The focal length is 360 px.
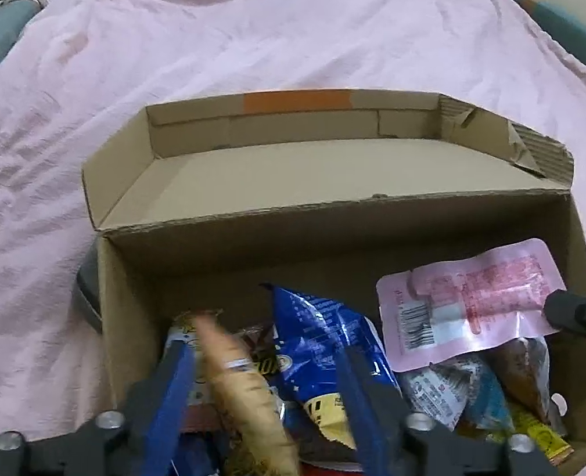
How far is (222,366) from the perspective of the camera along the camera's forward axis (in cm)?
14.6

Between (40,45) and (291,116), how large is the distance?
373 millimetres

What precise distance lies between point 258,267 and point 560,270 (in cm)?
21.4

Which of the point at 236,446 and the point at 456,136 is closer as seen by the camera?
the point at 236,446

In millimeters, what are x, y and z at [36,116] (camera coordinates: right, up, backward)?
(-288, 146, -315)

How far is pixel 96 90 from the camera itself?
0.393 m

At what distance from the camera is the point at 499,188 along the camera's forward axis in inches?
6.83

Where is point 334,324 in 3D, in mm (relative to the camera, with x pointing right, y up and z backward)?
(22, -44, -180)

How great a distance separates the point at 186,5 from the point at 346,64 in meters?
0.435

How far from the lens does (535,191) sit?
0.590 ft

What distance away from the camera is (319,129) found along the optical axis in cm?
31.6

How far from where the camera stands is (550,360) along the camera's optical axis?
0.206 metres

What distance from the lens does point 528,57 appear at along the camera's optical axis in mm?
663

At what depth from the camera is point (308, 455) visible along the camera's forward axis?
157mm

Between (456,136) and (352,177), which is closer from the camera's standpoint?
(352,177)

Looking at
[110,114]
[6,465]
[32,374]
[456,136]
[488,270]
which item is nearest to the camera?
[6,465]

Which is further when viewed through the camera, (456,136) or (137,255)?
(456,136)

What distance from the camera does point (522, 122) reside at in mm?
470

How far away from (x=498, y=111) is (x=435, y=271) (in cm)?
43.1

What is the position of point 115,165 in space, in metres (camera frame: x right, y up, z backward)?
(-0.096, 0.041, -0.176)

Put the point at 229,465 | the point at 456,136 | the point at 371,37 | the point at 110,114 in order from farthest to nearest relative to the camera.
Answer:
the point at 371,37, the point at 110,114, the point at 456,136, the point at 229,465

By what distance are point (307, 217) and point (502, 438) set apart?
17.9 cm

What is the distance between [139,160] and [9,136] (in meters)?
0.206
